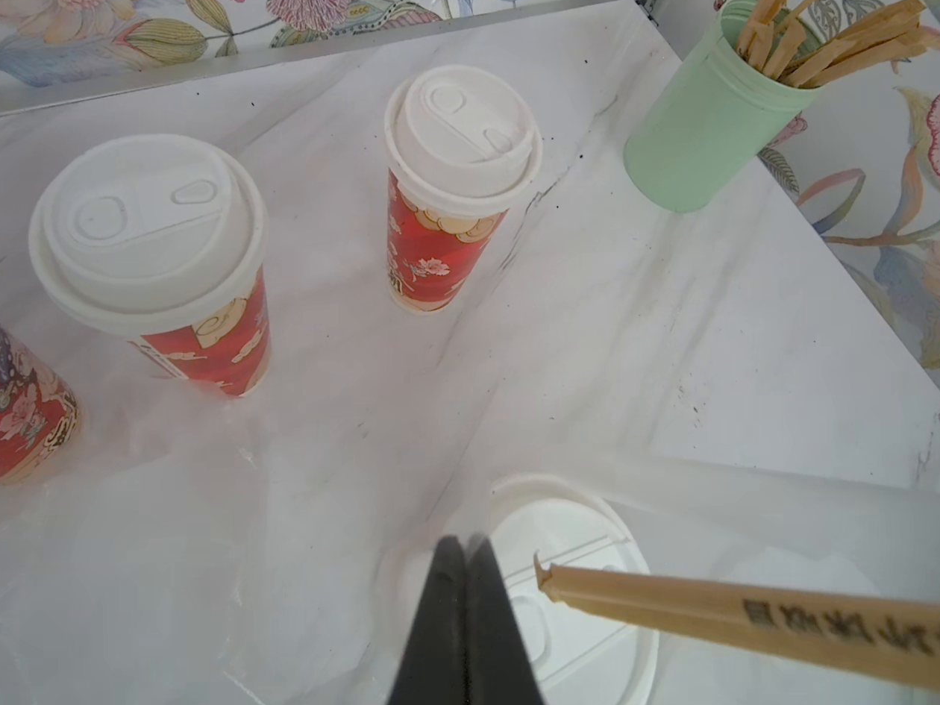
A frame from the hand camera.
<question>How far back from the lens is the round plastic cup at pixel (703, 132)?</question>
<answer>Its depth is about 0.43 metres.</answer>
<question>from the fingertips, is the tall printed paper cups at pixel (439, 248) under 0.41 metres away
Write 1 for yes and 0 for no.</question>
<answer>1</answer>
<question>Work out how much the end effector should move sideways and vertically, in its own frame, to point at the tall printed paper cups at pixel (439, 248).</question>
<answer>The sideways and vertical offset from the gripper's axis to the tall printed paper cups at pixel (439, 248) is 0.02 metres to the left and 0.03 metres down.</answer>
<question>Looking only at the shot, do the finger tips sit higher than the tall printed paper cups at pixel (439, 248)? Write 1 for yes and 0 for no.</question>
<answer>0.</answer>
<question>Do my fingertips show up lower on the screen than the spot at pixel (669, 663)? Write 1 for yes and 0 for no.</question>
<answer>0.</answer>
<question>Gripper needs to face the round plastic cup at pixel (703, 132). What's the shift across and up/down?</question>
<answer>Move 0.20 metres to the right and 0.00 metres up to align with the round plastic cup at pixel (703, 132).</answer>
